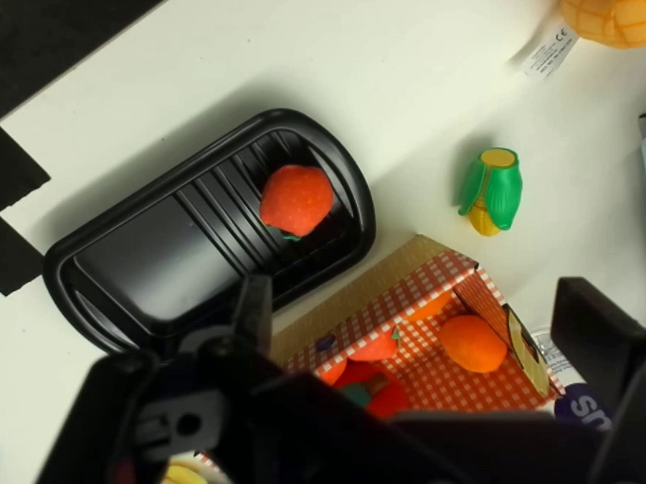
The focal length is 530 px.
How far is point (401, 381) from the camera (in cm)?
51.7
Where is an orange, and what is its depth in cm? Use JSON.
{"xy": [473, 343], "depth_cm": 47.0}
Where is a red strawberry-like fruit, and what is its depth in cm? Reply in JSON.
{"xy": [297, 199], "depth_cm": 37.7}
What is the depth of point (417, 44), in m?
0.387
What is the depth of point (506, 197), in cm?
41.4
